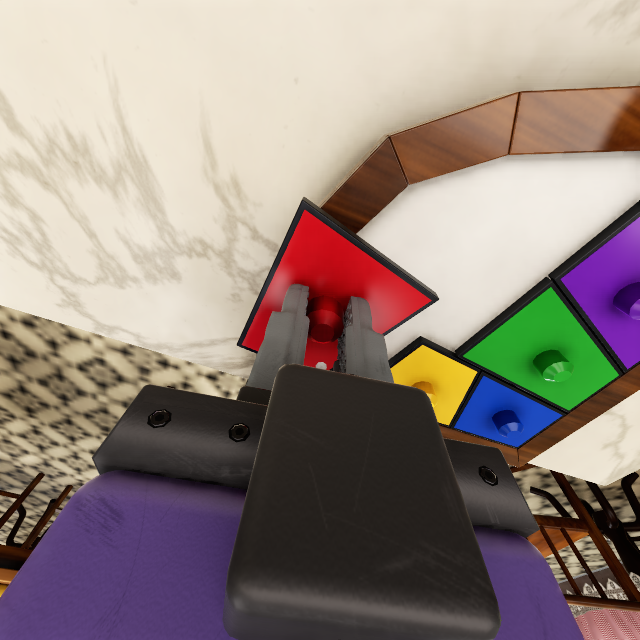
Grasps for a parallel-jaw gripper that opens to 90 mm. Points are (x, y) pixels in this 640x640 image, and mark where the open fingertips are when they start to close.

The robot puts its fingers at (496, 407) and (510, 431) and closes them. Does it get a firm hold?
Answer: Yes

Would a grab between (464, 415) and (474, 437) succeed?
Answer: No

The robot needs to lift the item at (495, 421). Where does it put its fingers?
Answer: [[472, 427], [541, 410]]

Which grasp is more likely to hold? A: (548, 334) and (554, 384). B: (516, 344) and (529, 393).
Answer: A

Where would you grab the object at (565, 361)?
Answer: [[517, 354], [582, 368]]

